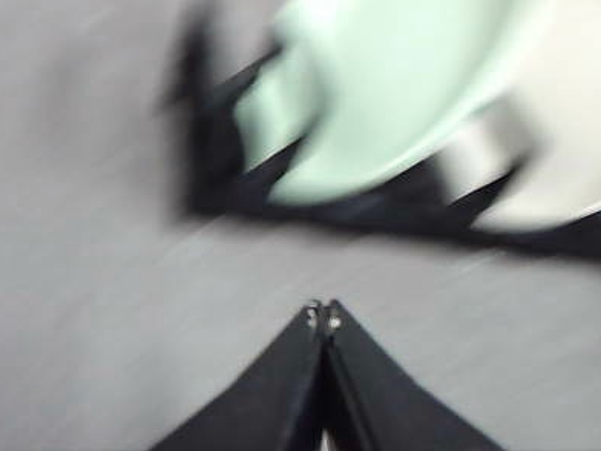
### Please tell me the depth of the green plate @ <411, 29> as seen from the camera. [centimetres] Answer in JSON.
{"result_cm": 38.5}

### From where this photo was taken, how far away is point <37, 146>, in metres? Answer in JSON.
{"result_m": 0.367}

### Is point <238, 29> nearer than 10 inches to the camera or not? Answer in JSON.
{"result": false}

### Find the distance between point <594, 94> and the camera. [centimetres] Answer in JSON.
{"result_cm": 42.8}

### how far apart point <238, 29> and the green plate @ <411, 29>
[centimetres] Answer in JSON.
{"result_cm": 21.4}

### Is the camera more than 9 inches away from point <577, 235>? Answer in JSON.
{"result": true}

